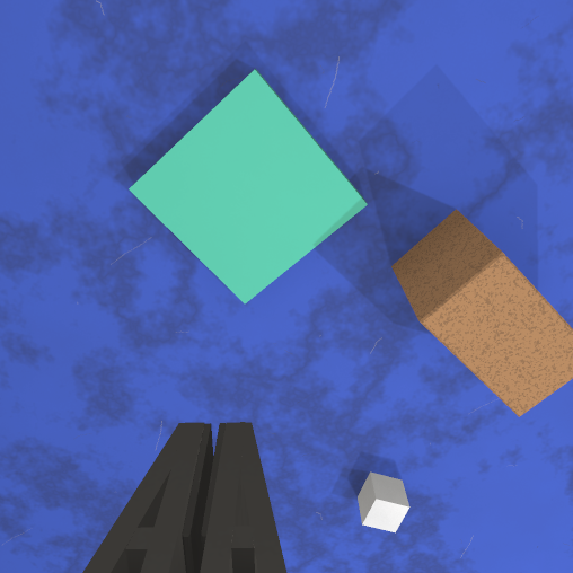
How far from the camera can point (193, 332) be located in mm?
285

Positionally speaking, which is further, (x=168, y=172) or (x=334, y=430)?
(x=334, y=430)

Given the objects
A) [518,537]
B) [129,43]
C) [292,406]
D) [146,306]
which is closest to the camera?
[129,43]

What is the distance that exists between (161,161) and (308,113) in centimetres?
6.8

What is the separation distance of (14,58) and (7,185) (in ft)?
0.18

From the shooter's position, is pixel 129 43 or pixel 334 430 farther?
pixel 334 430

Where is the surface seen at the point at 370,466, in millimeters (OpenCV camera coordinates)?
(50, 107, 324)

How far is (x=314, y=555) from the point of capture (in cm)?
35.4

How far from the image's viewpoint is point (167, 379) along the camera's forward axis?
29.7 centimetres

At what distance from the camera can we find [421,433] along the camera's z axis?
0.32 metres

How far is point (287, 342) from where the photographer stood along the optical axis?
28.8cm

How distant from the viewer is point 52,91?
235mm

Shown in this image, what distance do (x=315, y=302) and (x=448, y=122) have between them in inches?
4.21

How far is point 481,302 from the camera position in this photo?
0.21 meters

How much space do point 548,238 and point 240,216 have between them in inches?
5.97

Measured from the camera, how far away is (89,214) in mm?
258

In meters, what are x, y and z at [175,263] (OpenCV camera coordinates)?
(-0.055, -0.011, 0.269)
